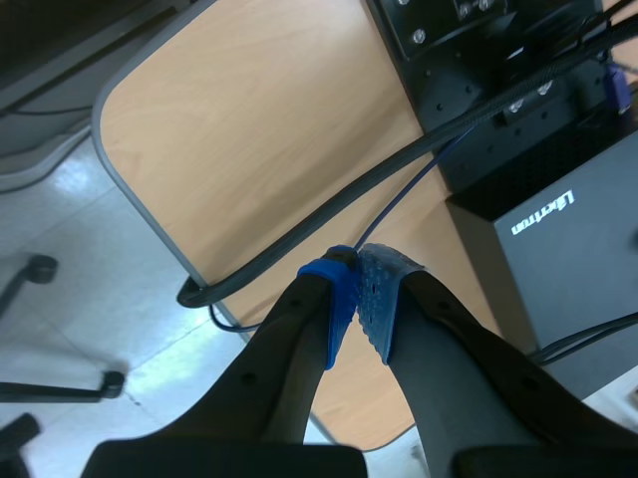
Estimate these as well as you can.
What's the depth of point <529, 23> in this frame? 12.7 inches
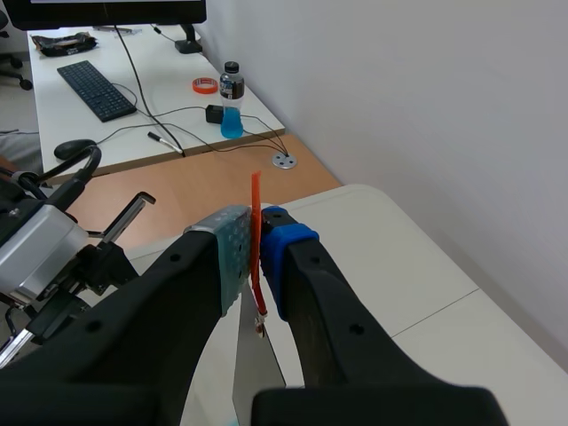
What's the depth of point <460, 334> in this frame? 18.2 inches
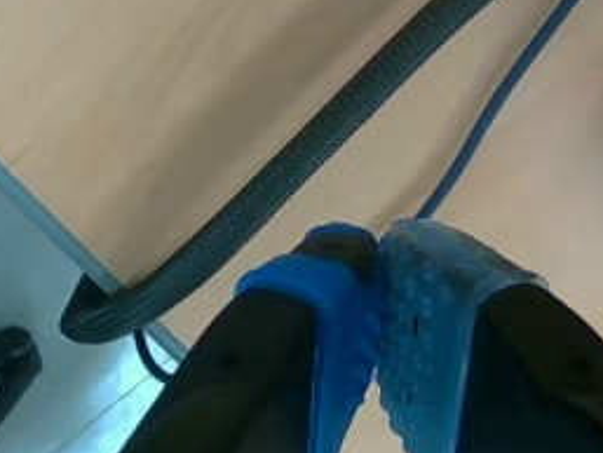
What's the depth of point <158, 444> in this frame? 3.1 inches
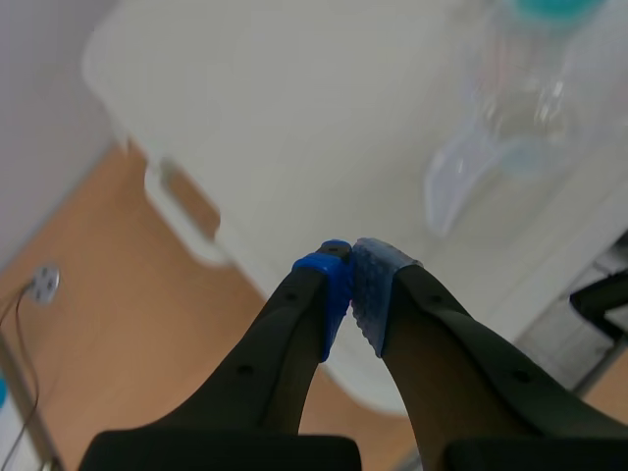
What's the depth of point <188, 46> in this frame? 15.8 inches
